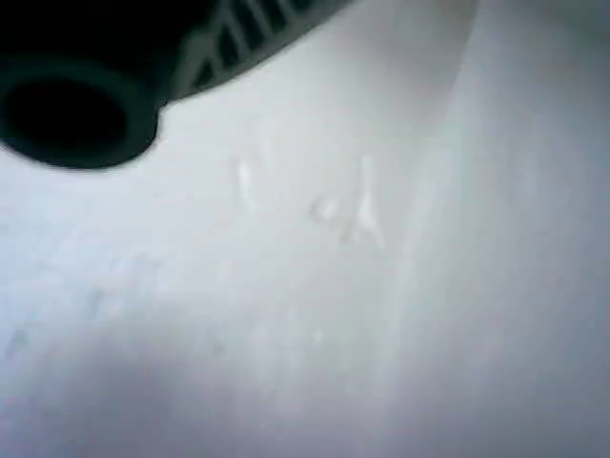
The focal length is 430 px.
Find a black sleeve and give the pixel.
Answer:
[71,114]

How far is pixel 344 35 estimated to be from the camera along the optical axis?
16.7cm
